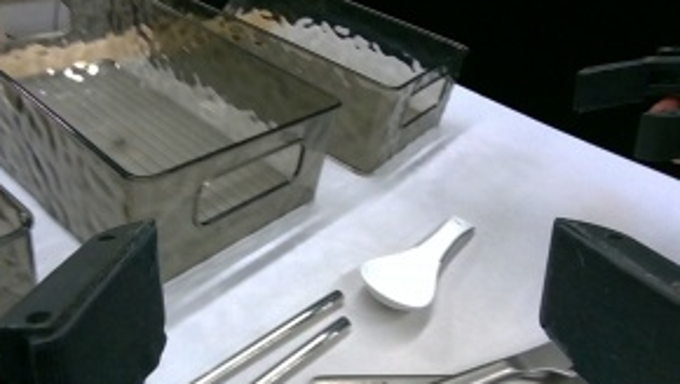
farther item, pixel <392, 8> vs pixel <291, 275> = pixel <392, 8>
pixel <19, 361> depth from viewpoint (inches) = 2.4
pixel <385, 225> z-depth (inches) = 14.1
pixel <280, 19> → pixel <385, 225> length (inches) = 12.5
